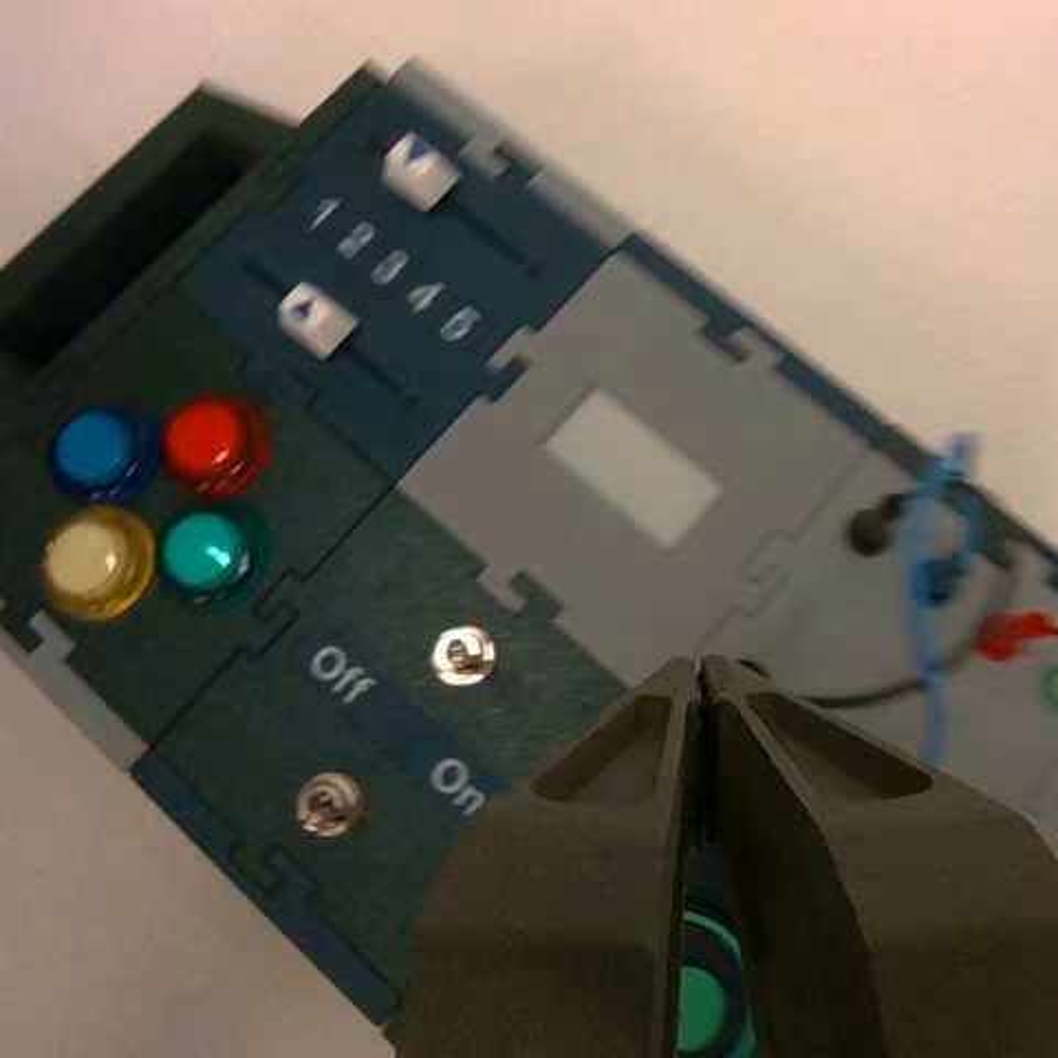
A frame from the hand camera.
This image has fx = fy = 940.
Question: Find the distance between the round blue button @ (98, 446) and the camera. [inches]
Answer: Around 10.7in.

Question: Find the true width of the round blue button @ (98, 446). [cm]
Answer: My estimate is 2.3cm.

